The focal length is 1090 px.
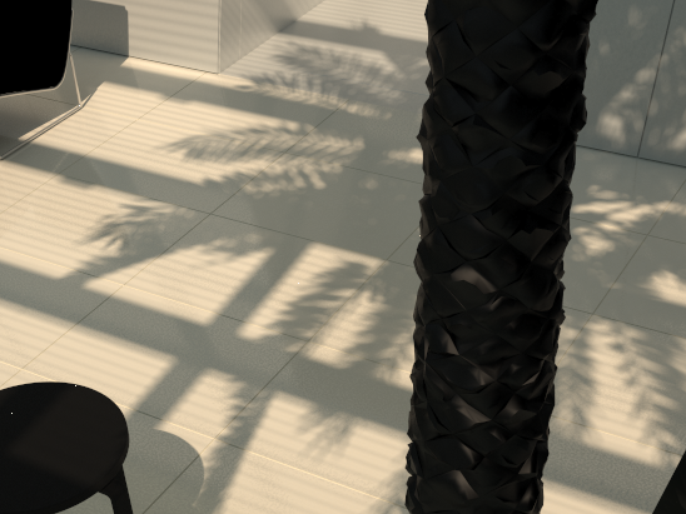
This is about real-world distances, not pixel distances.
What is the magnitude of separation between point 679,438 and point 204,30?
4.72 meters

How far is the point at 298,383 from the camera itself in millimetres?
5109

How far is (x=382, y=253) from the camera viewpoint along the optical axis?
19.9ft

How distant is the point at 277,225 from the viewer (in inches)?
250

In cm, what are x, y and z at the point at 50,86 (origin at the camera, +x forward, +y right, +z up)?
(743, -189, 107)

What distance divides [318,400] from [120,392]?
3.07ft

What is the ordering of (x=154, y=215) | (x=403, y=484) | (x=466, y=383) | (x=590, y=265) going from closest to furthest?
1. (x=466, y=383)
2. (x=403, y=484)
3. (x=590, y=265)
4. (x=154, y=215)

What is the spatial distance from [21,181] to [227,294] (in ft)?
6.19

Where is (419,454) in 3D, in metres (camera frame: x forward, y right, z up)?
(2.10, 0.15, -0.37)

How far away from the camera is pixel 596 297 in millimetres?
5638

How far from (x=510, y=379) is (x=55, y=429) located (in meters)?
2.19

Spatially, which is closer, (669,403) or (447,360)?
(447,360)

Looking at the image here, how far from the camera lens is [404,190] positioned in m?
6.63

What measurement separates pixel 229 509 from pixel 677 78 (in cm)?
379

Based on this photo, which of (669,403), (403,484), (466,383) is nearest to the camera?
(466,383)

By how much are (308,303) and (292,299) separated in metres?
0.09

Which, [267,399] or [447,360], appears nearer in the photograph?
[447,360]

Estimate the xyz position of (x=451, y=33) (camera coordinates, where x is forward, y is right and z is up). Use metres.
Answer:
(1.68, 0.15, 0.30)

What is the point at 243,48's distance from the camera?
8.35 meters

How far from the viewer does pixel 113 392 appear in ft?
16.7

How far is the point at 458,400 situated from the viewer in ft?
6.42

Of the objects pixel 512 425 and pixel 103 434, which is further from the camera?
pixel 103 434

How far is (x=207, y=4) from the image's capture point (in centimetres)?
802
